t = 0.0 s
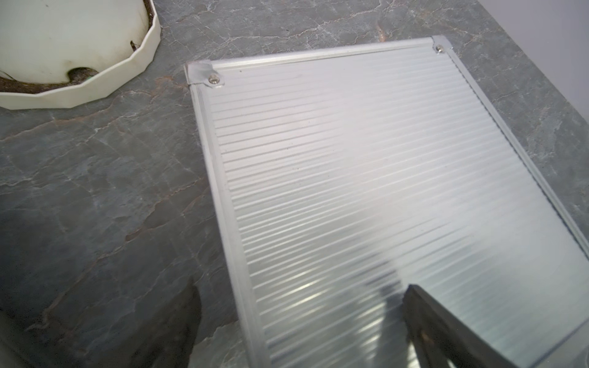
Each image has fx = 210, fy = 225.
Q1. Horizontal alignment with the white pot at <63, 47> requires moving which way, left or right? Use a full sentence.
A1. To center on the white pot at <63, 47>, the arm must translate left.

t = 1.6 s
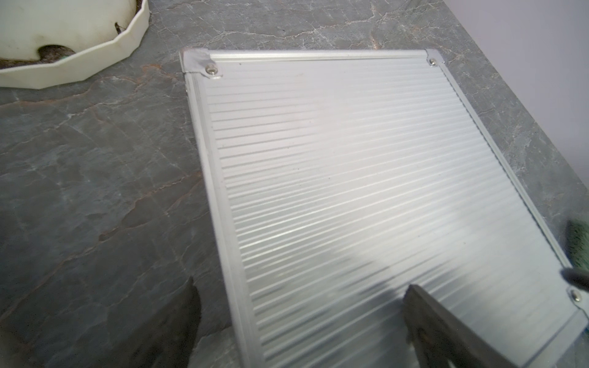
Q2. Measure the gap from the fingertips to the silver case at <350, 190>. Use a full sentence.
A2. The distance from the fingertips to the silver case at <350, 190> is 5.7 cm.

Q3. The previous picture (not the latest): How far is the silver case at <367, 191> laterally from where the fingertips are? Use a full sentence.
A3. The lateral move that lines the hand up with the silver case at <367, 191> is 3.7 cm to the right.

